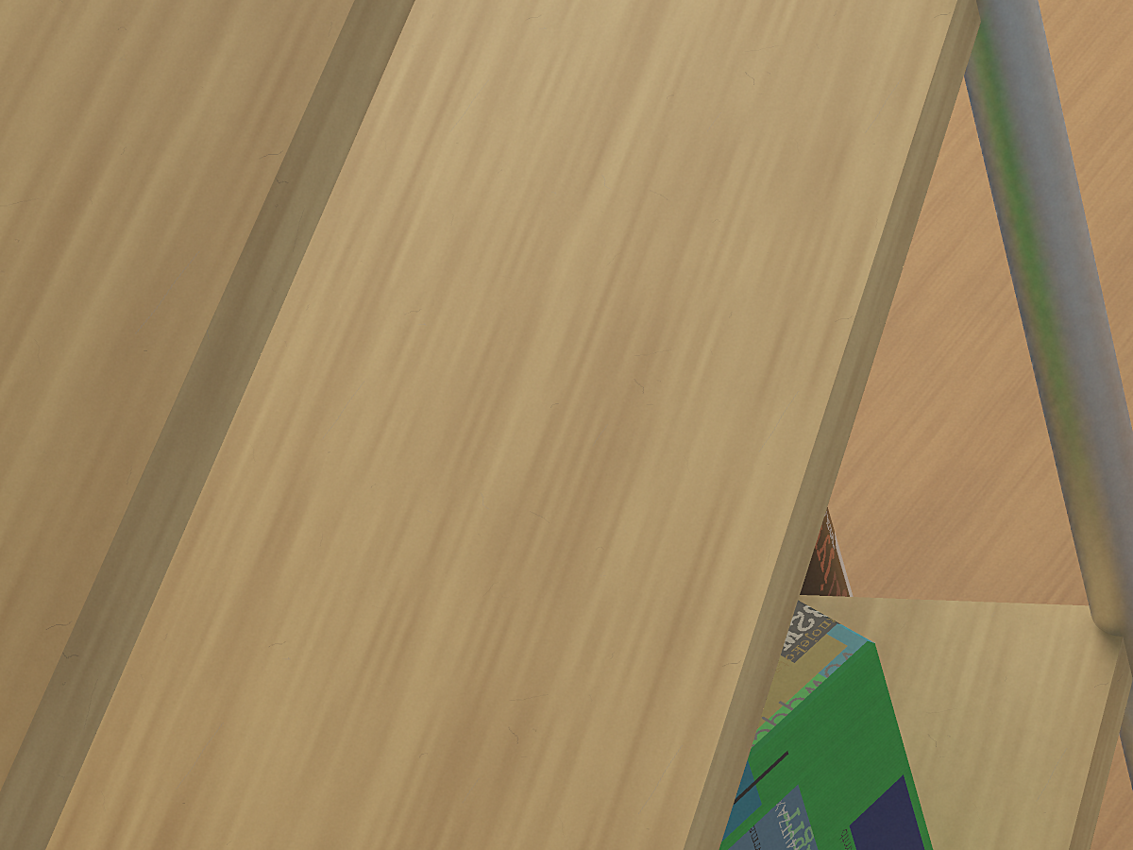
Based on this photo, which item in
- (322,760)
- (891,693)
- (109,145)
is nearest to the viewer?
(109,145)

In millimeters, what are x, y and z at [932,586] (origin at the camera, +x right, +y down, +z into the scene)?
(87, 38, 1149)

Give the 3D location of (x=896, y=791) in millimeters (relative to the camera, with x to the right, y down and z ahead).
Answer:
(56, 62, 824)

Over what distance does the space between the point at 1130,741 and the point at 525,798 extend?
0.262m

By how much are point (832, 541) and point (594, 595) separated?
338 mm

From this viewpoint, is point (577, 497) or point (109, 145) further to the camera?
point (577, 497)

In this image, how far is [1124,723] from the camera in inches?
35.70

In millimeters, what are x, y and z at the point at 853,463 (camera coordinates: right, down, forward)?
(70, 9, 1185)

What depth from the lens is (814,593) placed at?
1.021 m

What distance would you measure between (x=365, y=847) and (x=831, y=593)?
367mm

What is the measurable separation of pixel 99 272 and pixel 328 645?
189mm

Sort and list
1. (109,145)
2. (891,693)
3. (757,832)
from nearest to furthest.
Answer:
1. (109,145)
2. (757,832)
3. (891,693)

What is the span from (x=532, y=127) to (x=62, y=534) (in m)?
0.294

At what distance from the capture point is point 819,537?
1021 mm

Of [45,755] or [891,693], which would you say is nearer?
[45,755]

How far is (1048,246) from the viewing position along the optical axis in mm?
822

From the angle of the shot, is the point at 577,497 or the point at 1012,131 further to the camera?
the point at 1012,131

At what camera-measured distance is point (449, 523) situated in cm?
71.6

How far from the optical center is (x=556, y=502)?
0.714m

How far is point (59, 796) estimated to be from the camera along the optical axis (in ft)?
1.579

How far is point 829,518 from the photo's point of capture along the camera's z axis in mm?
1035

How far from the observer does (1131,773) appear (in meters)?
0.918

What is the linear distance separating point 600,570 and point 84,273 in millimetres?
191
